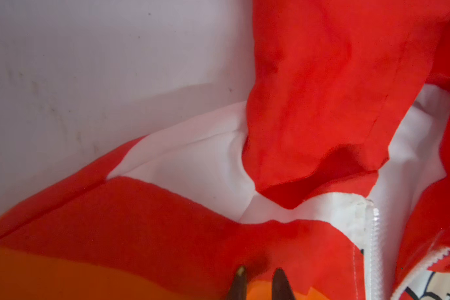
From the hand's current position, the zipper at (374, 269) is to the right.
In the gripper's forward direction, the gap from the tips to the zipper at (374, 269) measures 36 millimeters.
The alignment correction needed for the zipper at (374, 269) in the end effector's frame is 78 millimeters right and 40 millimeters down.
